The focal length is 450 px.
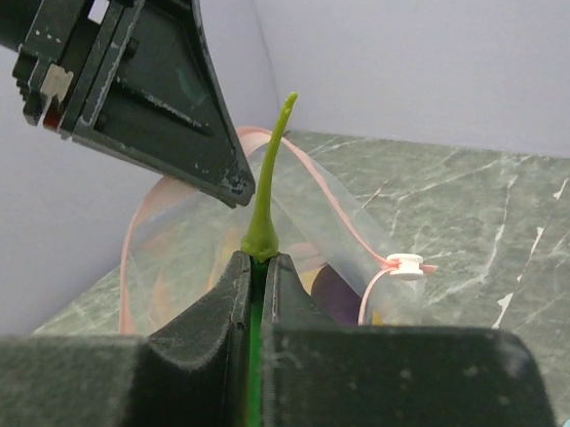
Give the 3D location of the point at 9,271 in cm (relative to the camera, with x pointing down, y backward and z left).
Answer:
(7.6, -57.9, 36.0)

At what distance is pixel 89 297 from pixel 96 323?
0.213ft

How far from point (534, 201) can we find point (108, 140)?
53.9 centimetres

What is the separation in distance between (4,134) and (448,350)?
0.633 meters

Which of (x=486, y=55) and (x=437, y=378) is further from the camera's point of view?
(x=486, y=55)

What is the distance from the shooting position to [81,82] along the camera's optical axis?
151 millimetres

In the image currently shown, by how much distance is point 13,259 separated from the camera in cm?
58.1

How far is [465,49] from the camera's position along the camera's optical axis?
0.614 m

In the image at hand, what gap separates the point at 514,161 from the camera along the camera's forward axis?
24.74 inches

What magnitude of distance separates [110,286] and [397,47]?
555 mm

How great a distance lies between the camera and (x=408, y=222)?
58.0 centimetres

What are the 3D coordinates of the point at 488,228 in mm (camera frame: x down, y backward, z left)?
(18, -532, -243)

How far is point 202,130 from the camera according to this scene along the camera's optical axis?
18.8 centimetres

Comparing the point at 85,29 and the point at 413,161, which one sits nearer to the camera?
the point at 85,29

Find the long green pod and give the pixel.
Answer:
[266,190]

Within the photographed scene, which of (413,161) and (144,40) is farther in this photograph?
(413,161)

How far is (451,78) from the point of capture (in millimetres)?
653

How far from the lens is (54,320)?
60.3 cm
